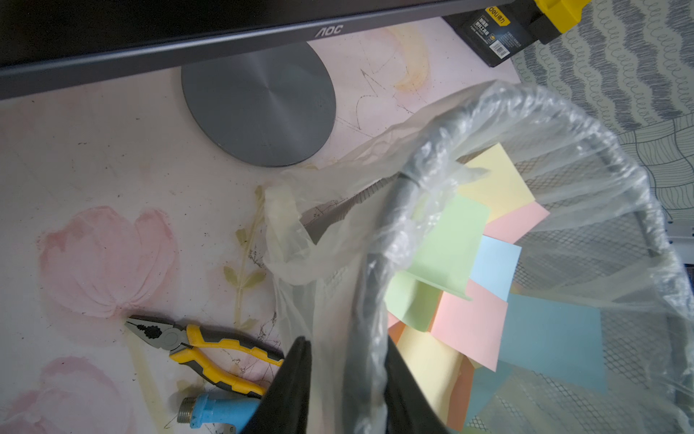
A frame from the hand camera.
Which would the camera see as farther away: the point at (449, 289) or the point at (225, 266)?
The point at (225, 266).
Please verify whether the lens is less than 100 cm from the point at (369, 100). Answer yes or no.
Yes.
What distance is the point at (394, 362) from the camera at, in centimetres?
7.7 cm.
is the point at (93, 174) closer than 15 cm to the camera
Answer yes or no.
No.
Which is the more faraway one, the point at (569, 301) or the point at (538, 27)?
The point at (538, 27).
